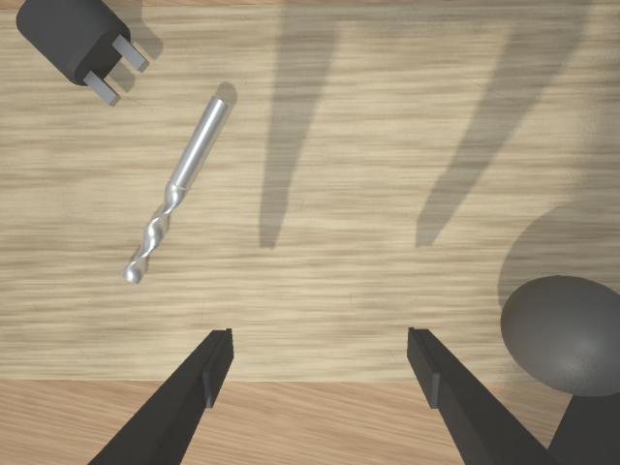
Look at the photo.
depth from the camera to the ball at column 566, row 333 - 12.8 cm
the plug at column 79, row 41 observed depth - 13.2 cm
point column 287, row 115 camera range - 15.8 cm
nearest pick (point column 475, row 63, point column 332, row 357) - point column 475, row 63
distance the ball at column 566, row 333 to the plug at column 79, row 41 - 24.4 cm
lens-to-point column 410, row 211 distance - 16.6 cm
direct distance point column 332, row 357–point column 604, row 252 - 16.4 cm
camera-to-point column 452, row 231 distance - 16.7 cm
